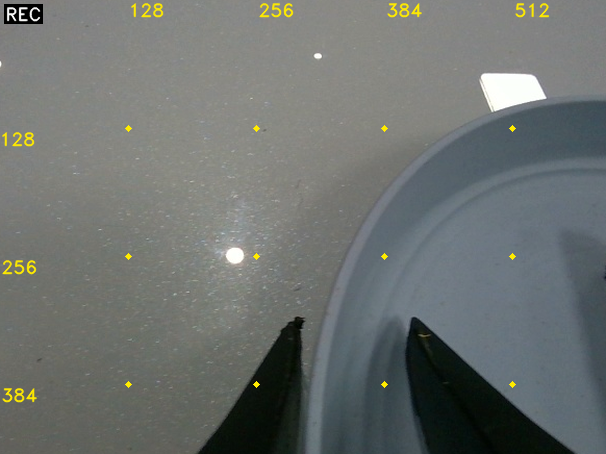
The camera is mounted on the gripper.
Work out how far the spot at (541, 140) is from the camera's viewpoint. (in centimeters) 12.1
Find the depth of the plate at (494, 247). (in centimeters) 11.9
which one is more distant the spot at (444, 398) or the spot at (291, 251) spot at (291, 251)
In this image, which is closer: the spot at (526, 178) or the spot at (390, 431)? spot at (390, 431)
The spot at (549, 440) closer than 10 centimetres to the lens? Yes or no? yes
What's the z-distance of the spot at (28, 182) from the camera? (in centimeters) 13.4
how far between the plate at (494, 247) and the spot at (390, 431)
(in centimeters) 6.0
